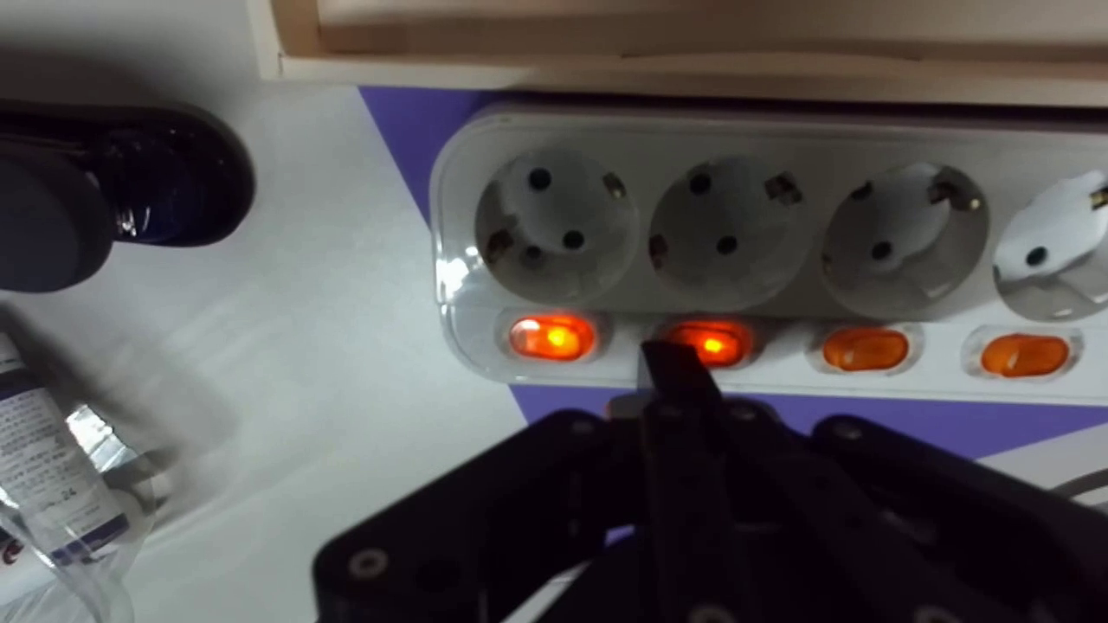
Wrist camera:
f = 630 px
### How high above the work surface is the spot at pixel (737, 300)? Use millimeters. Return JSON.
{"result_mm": 36}

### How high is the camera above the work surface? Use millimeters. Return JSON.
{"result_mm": 188}

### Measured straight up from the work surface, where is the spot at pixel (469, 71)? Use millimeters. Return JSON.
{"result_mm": 28}

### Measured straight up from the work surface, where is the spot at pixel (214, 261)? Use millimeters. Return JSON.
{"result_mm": 0}

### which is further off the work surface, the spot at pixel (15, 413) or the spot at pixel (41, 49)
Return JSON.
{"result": "spot at pixel (15, 413)"}

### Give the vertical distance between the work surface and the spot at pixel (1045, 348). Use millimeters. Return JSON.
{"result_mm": 37}

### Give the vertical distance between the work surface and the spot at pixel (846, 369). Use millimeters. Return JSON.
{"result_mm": 39}

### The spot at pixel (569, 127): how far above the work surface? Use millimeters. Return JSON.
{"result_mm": 37}

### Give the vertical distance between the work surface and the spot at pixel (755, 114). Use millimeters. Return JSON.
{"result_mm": 31}

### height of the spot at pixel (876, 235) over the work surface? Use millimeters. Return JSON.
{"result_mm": 23}

